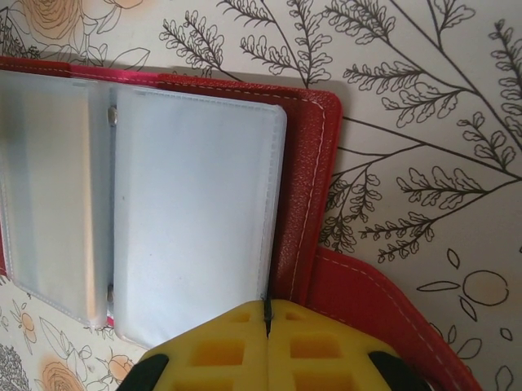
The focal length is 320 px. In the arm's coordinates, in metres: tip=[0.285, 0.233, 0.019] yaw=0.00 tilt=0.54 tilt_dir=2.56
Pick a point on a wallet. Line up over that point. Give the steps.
Wallet: pixel (330, 283)
Going straight down, the gripper lands at: (277, 304)
Gap right in the image ≈ 0.018 m
Gap up in the image ≈ 0.012 m
Image right, in the arm's axes = (cos(yaw), sin(yaw)) = (cos(0.00), sin(0.00)) = (1.000, 0.000)
Image up, in the arm's axes = (-sin(yaw), cos(yaw)) = (0.000, 1.000)
Move = gap right × image right + gap up × image up = 0.018 × (1.000, 0.000) + 0.012 × (0.000, 1.000) = (0.018, 0.012) m
Target = tip + move = (0.285, 0.233) + (0.018, 0.012) = (0.303, 0.245) m
Length of the move = √(0.018² + 0.012²) = 0.022 m
Lined up before the move (within 0.02 m)? 0.022 ≥ 0.02, so no
